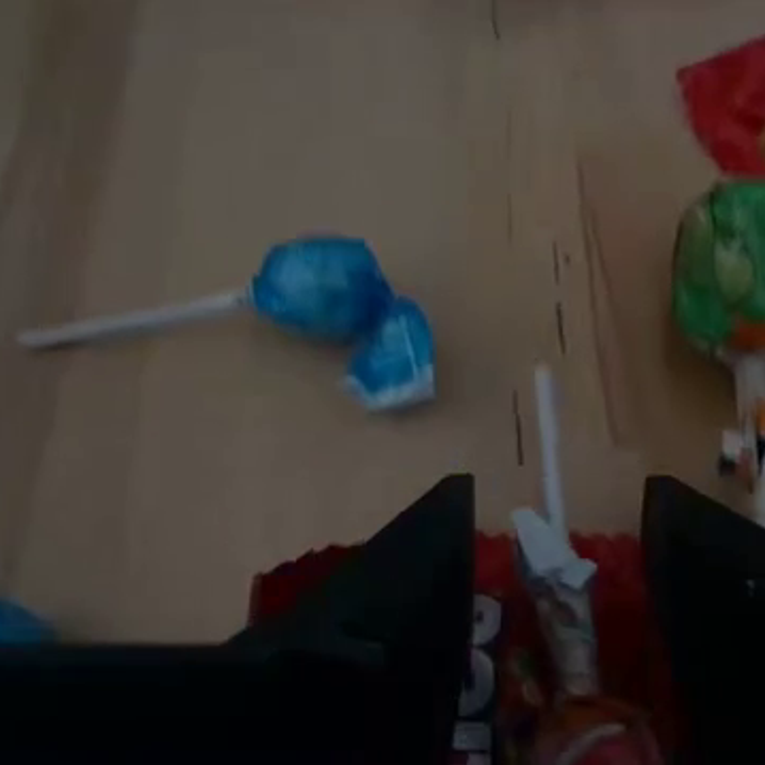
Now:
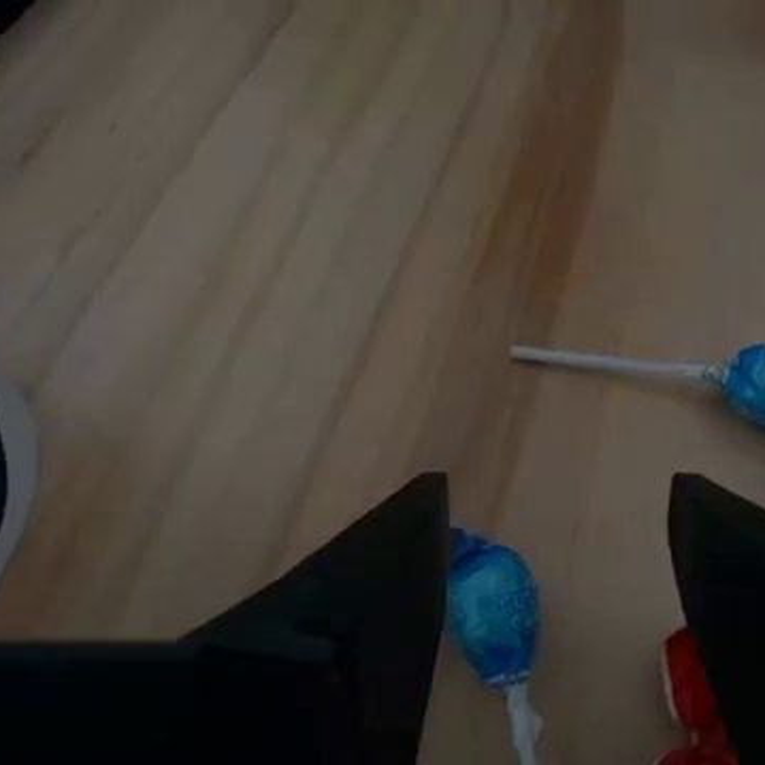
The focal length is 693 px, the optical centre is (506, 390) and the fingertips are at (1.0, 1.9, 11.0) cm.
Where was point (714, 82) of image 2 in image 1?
out of view
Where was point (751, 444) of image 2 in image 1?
[313, 364]
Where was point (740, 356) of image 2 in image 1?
[265, 266]
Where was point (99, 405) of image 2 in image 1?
out of view
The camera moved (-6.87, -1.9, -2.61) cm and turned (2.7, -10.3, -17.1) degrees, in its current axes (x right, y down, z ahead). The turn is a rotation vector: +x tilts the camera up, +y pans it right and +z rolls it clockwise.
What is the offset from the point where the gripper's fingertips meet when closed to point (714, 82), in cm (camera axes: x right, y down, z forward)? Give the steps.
Match in image 1: out of view, so can't triangulate
Depth by eye ~ 23.5 cm
Right of the camera ~ 7.1 cm
Down from the camera ~ -10.6 cm
Offset = (right, down, depth) - fingertips = (7.1, -10.6, 23.5) - (1.0, 1.9, 11.0) = (6.1, -12.5, 12.5) cm
If I closed now, would that point be between the fingertips? no
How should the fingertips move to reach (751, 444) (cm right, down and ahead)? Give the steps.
Match in image 1: (313, 364)
Lens distortion: small
With the camera's turn undone = (313, 364) rotated by (-2.7, 10.3, 17.1) degrees = (451, 361)
Disparity in x = 451 - 751 = -300 px
Pixels from centre = 451 - 506 = -55 px
Depth = (focal length * move right - pixels from centre * move ahead) / disparity = (693 * (-6.87) - (-55) * (-2.61)) / (-300) = (-4760.91 - 143.55) / (-300) = -4904.46 / (-300) = 16.3 cm
Right of the camera = (x - centre x) * depth / focal length = (751 - 506) * 16.3 / 693 = 5.8 cm
Down from the camera = (y - centre y) * depth / focal length = (444 - 390) * 16.3 / 693 = 1.3 cm
Offset = (right, down, depth) - fingertips = (5.8, 1.3, 16.3) - (1.0, 1.9, 11.0) = (4.8, -0.6, 5.3) cm
If I closed now, would that point be between the fingertips? no
